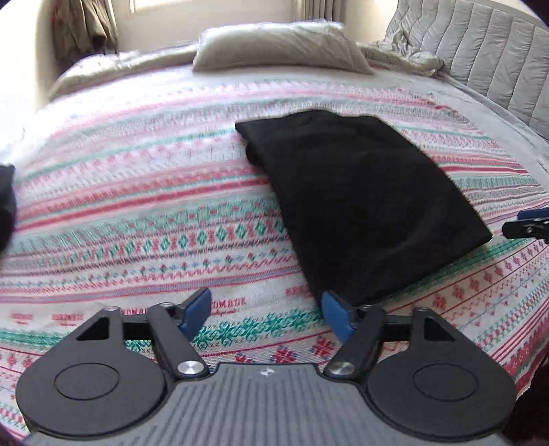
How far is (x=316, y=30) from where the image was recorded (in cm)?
74.9

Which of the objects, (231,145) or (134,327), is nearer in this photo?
(134,327)

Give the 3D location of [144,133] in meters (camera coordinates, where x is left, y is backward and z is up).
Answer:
(0.213, -0.374, 0.176)

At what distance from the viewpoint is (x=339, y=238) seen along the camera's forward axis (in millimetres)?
200

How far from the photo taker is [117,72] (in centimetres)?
79.5

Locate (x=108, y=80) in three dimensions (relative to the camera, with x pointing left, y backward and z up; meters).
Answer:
(0.704, -0.793, 0.685)

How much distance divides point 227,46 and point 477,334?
99.4 cm

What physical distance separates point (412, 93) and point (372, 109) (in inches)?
13.60

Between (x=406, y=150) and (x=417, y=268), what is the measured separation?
18.1cm

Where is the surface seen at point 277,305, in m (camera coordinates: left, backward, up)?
(-0.006, -0.179, -0.049)

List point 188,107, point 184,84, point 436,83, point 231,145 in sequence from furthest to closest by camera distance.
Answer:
1. point 436,83
2. point 184,84
3. point 188,107
4. point 231,145

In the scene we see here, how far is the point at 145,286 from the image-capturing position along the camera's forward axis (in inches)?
7.26

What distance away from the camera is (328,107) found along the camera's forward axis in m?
0.46

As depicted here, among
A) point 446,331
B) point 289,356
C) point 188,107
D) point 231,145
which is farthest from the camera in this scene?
point 188,107

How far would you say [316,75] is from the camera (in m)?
0.67

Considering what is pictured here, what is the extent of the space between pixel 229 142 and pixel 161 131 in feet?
0.45

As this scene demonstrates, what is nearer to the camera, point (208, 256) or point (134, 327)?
point (134, 327)

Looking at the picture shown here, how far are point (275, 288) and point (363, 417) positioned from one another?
0.15 metres

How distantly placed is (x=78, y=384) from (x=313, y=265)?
16.4 centimetres

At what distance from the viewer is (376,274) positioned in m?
0.18

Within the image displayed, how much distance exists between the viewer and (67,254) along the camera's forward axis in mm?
200

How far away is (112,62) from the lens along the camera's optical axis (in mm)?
882

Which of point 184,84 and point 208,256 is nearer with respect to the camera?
point 208,256
